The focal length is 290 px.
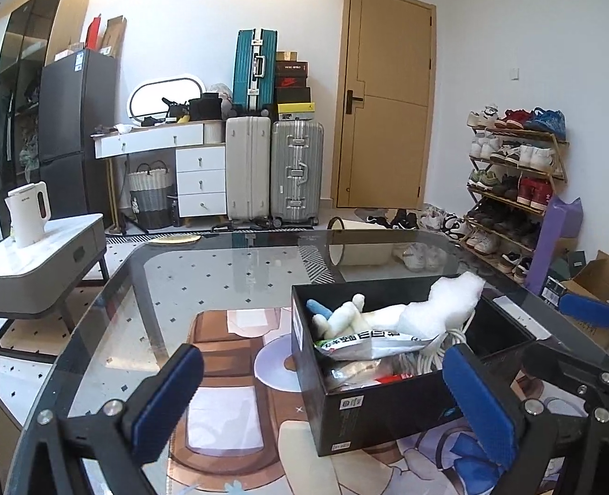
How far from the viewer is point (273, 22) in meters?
1.786

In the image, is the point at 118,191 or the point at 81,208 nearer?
the point at 81,208

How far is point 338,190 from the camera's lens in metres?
2.452

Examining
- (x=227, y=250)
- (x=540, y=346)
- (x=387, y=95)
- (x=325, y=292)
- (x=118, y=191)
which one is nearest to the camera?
(x=540, y=346)

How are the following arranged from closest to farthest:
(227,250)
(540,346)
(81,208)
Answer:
1. (540,346)
2. (227,250)
3. (81,208)

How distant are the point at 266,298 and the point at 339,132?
2177 millimetres

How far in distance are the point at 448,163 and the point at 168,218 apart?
228.5 centimetres

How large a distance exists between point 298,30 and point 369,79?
73.5cm

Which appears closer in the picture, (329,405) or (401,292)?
(329,405)

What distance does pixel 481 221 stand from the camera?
1568mm

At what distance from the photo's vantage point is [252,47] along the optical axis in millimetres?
1526

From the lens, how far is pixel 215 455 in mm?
152

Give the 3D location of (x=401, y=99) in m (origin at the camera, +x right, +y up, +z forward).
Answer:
(0.836, 1.330, 2.192)

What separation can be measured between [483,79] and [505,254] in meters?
1.352

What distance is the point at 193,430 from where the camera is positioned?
0.168 metres

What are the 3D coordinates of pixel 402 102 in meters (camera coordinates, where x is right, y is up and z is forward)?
(0.842, 1.297, 2.205)

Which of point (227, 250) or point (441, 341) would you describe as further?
point (227, 250)

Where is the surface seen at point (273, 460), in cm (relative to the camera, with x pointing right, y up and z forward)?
(-2.3, -14.2, 15.3)

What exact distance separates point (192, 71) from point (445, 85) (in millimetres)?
2124

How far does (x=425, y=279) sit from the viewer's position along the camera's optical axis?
25.8 centimetres

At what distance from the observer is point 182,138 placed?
65.20 inches

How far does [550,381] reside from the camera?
0.088 meters

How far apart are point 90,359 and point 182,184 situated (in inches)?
69.50
